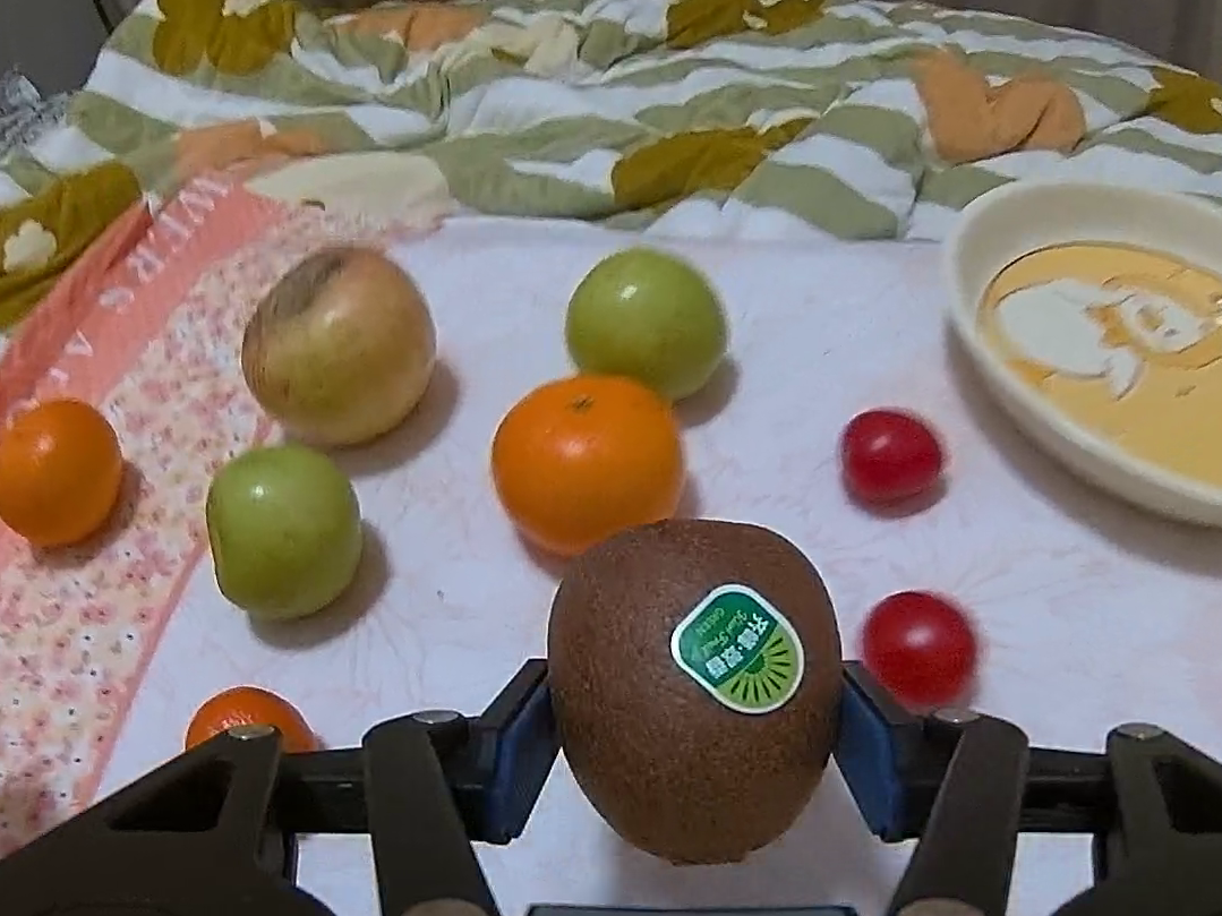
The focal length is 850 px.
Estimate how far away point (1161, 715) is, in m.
0.21
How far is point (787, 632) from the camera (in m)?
0.12
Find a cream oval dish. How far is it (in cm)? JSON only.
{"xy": [1152, 334], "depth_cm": 31.0}
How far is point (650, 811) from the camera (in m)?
0.12
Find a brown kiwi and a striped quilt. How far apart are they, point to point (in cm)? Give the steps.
Brown kiwi: at (699, 779), depth: about 11.5 cm
Striped quilt: at (617, 94), depth: about 90.0 cm
Offset in the image plane: about 48.9 cm
Depth offset = 90.0 - 11.5 = 78.5 cm
Distance = sqrt(offset in the image plane^2 + depth offset^2) = sqrt(48.9^2 + 78.5^2) = 92.5 cm
